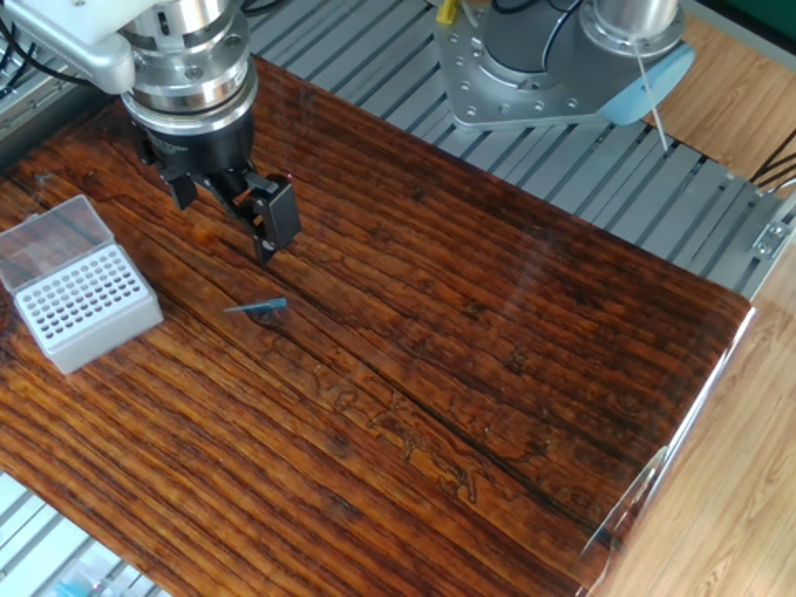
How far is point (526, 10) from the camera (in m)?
0.91
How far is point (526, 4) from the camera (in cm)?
90.2
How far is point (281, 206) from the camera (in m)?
0.56
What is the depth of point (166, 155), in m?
0.52
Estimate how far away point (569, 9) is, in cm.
88.6
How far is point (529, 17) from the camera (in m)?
0.91
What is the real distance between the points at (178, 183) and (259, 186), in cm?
12.0
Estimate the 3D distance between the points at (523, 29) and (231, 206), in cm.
52.6
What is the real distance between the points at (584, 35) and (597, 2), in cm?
4.4
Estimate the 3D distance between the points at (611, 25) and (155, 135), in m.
0.53
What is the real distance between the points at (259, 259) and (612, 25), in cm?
47.3
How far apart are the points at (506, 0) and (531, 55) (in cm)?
7.2
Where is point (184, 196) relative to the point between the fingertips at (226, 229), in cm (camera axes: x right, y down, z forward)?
-3.5, -2.8, 0.2
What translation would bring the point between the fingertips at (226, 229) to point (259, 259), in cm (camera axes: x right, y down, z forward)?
3.2, 2.7, -2.7
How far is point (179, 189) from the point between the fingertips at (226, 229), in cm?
5.0
